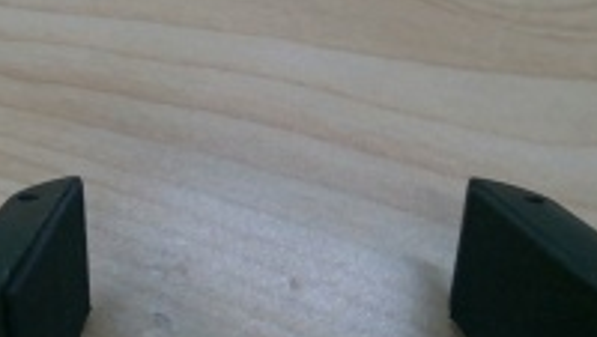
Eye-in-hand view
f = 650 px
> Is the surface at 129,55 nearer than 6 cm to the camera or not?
no
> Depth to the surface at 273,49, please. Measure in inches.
The camera is 5.3 in from the surface at 273,49.
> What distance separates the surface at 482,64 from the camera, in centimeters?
It's about 13.6 cm away.
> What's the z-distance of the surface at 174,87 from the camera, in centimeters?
It's 12.7 cm away.
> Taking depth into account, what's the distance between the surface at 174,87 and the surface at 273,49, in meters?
approx 0.022 m
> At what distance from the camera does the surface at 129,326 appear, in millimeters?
It's roughly 101 mm from the lens.
